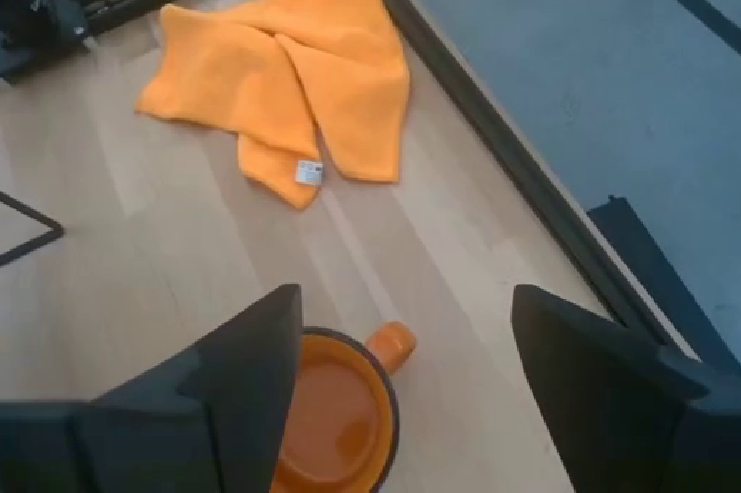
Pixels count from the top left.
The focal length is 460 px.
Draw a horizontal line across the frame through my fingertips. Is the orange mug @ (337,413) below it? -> yes
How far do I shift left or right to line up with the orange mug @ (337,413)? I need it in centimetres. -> 2.6 cm left
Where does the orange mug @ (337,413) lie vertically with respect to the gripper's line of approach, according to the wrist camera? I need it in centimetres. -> 19.1 cm down
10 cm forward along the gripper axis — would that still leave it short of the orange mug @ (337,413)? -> yes
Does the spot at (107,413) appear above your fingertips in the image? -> no
